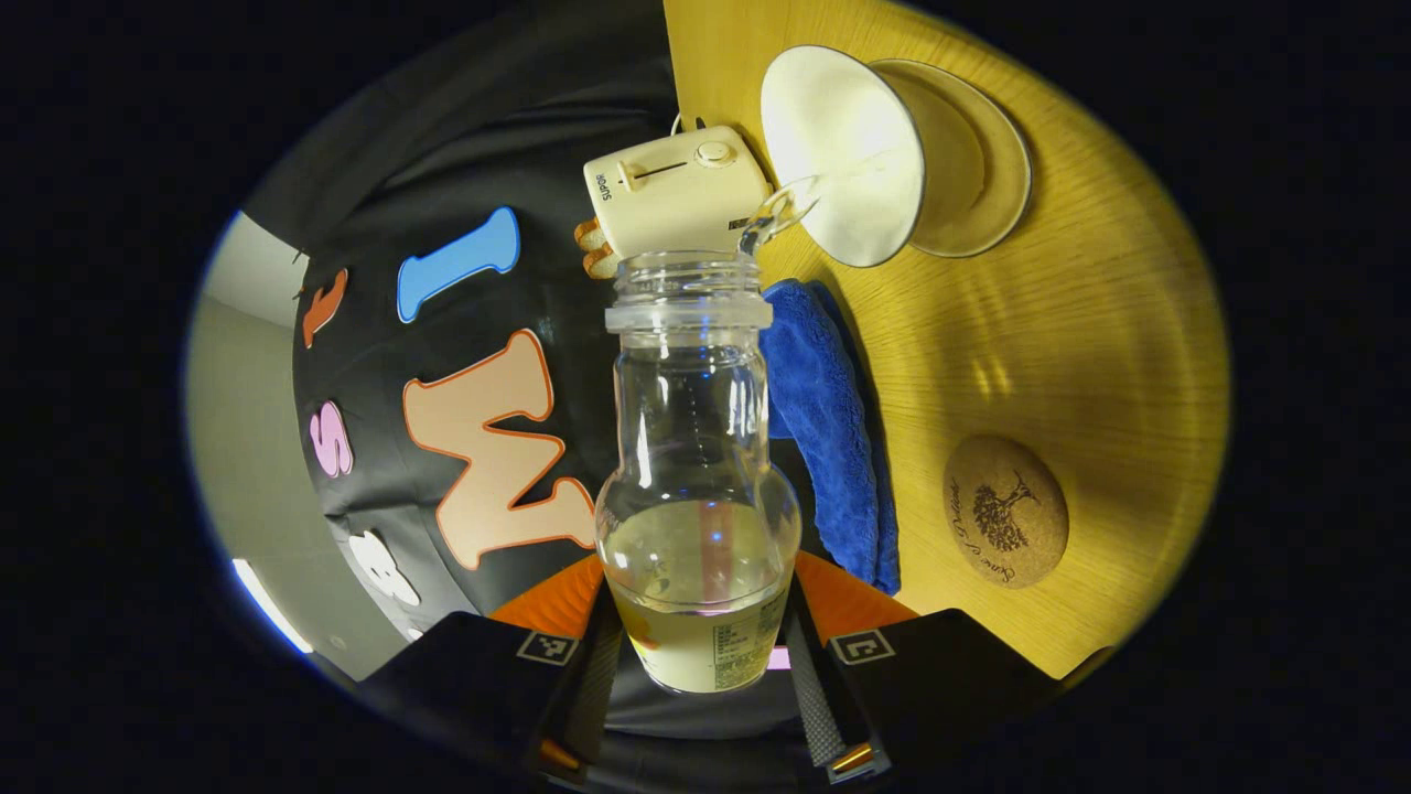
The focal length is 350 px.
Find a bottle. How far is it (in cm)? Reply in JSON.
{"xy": [698, 503], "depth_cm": 8.6}
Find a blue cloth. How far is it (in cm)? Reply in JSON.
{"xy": [825, 415], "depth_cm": 32.2}
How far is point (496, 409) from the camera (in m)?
0.525
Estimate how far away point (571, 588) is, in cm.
10.1
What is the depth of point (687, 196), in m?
0.289
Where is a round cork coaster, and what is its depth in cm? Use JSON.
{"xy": [992, 489], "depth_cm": 14.1}
